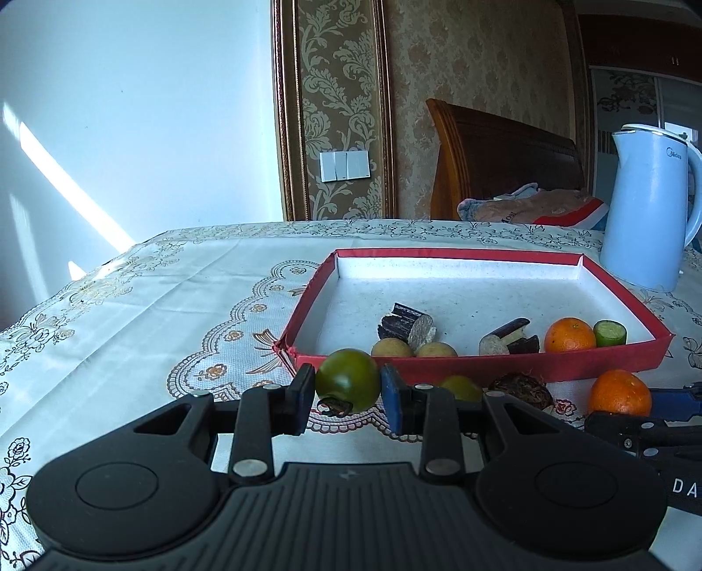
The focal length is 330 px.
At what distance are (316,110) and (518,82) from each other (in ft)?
4.608

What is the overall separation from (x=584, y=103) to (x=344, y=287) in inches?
126.96

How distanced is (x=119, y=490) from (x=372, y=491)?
0.163 feet

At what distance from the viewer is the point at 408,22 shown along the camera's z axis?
0.939 m

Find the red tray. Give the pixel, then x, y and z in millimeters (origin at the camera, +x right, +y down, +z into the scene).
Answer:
(549, 371), at (138, 54, 190)

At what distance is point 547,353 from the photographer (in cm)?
18.4

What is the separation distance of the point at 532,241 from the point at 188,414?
22.35 inches

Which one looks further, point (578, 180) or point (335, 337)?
point (578, 180)

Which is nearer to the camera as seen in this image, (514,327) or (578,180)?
(514,327)

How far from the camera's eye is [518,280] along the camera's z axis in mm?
347

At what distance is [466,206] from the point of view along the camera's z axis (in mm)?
1119

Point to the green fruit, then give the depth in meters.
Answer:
(348,380), 0.143 meters

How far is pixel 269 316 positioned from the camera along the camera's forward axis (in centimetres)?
31.4

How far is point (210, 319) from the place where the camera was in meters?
0.311

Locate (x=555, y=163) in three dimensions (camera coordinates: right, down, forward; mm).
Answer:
(1342, -833, 1695)

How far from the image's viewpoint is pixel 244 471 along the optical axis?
0.057 metres

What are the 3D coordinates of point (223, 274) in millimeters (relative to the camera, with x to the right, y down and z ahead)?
(-165, -24, 419)

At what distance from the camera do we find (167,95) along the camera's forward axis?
65.8 cm

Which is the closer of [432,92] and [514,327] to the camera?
[514,327]
